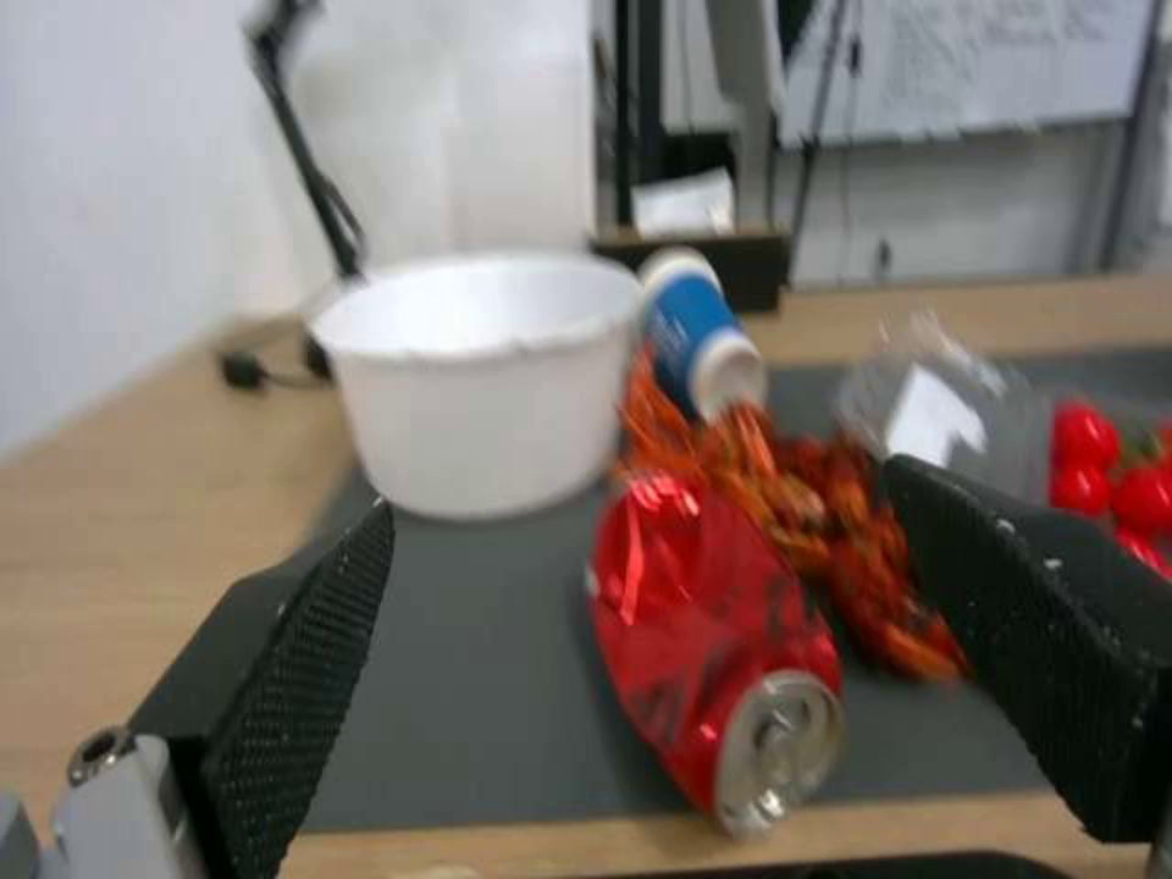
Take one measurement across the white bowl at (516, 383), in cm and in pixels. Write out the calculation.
Real size ≈ 17.6 cm
Endpoints: (343, 396), (623, 376)
Apparent size = √((623 - 343)² + (396 - 376)²) = 281 px
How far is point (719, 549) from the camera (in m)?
0.268
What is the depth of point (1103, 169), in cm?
253.6
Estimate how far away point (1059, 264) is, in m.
2.692
